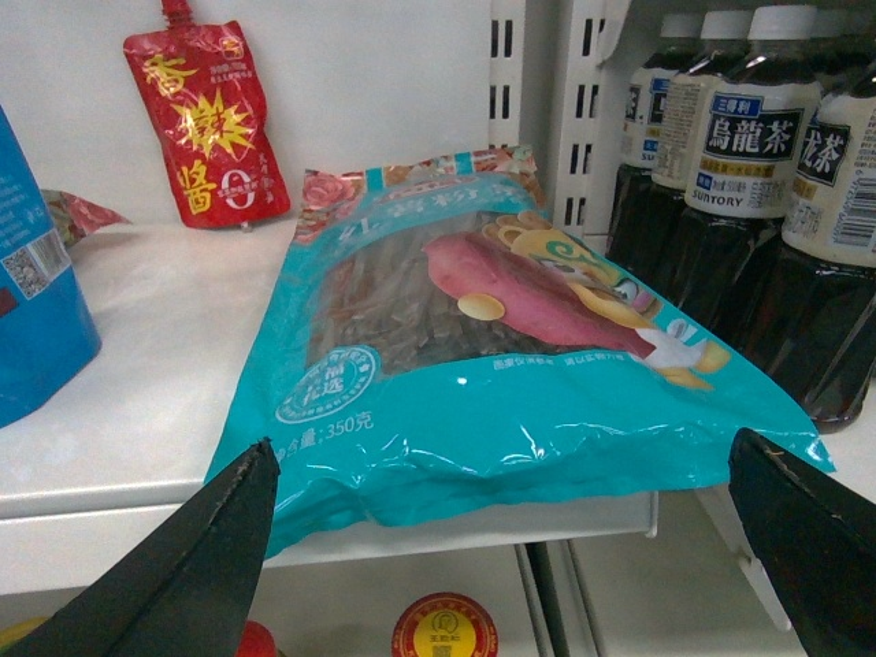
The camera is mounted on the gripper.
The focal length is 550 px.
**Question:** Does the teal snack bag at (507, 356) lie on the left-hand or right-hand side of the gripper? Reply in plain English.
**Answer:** To grasp the teal snack bag at (507, 356), the jaws have to slide right.

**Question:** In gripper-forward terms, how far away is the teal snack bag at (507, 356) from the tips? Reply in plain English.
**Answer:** For the fingertips to be even with the teal snack bag at (507, 356), the arm must advance 99 millimeters.

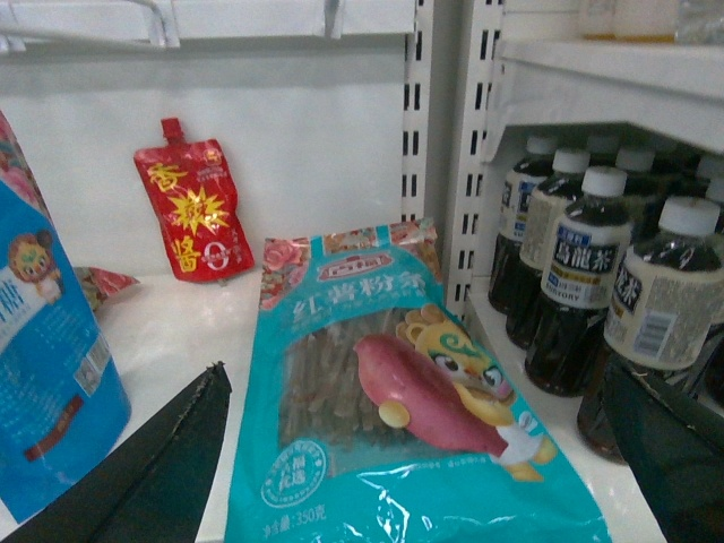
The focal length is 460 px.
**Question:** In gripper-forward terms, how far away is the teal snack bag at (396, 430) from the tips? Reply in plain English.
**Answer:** For the fingertips to be even with the teal snack bag at (396, 430), the arm must advance 118 millimeters.

